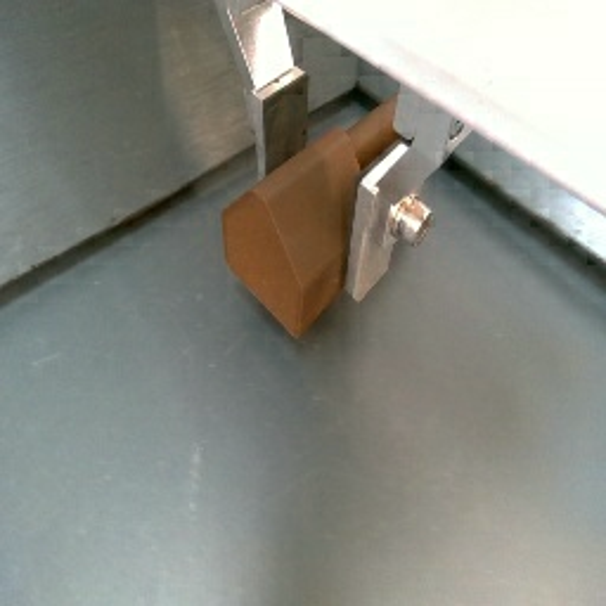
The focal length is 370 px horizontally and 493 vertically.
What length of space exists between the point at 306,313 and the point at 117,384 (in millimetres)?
72

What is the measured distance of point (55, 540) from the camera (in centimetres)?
10.8

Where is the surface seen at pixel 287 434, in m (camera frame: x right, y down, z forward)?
(-0.003, 0.034, 0.129)

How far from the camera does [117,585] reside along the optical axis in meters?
0.104

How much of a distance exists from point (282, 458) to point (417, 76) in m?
0.094

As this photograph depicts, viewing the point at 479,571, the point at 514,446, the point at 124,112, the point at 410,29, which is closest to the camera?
the point at 410,29

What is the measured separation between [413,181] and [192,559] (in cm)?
10.8

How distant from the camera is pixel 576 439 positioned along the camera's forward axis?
0.134 m

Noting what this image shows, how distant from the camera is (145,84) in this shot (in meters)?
0.166

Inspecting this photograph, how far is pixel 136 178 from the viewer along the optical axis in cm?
16.6

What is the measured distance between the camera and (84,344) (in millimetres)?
141

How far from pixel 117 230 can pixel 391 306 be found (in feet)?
0.415

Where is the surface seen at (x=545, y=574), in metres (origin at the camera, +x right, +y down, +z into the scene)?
(0.076, 0.061, 0.112)

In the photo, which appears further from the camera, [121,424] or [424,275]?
[424,275]

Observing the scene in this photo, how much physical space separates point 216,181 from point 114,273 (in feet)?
0.203

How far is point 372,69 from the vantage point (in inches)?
9.04

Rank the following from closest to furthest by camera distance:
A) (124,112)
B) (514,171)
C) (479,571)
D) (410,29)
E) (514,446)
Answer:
(410,29) < (479,571) < (514,446) < (124,112) < (514,171)

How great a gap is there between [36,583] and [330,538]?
0.276 ft

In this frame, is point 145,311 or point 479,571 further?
point 145,311

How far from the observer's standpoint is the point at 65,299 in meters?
0.151

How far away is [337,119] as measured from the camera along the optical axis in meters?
0.227

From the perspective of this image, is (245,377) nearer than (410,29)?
No

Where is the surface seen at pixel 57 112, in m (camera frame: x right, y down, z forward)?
(-0.097, -0.059, 0.149)
